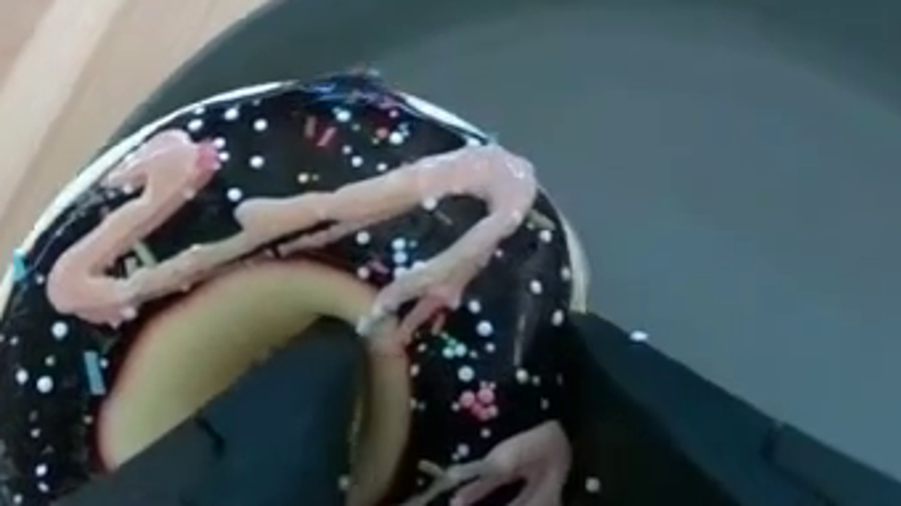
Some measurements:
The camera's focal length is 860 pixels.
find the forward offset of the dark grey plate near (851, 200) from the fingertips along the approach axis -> around 1.7 in
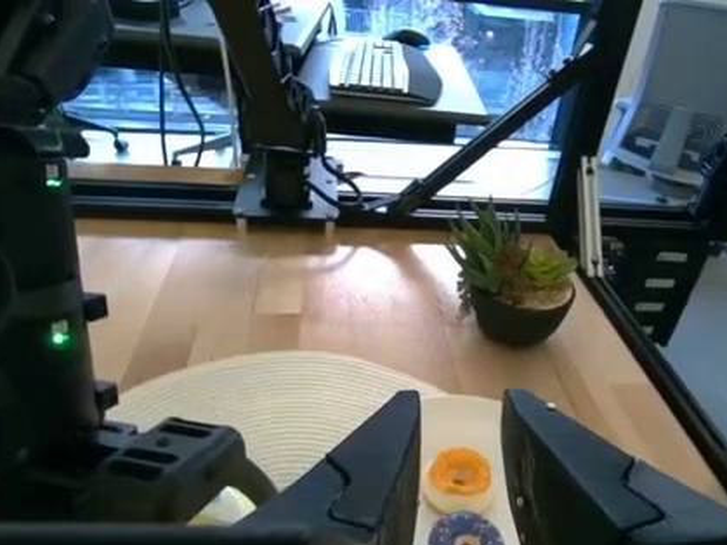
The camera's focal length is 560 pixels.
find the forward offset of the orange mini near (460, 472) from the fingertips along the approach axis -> around 9.4 in
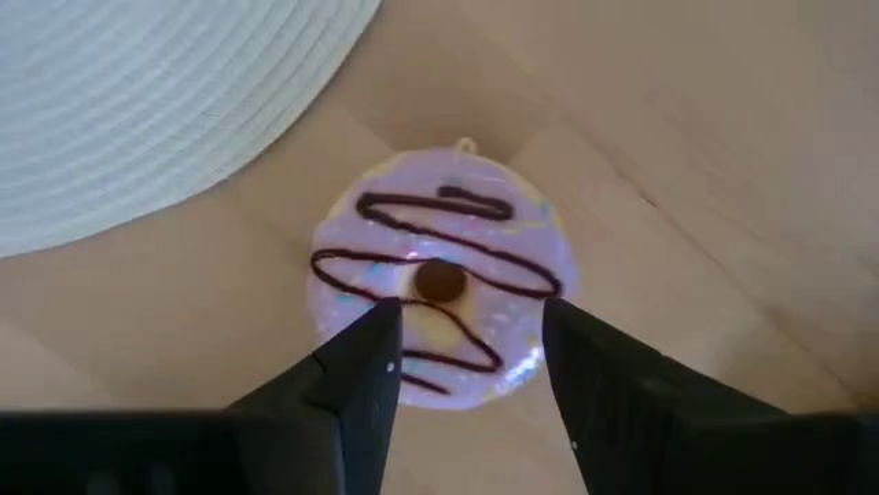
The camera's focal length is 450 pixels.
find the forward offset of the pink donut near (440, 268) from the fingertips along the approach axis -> around 0.6 in
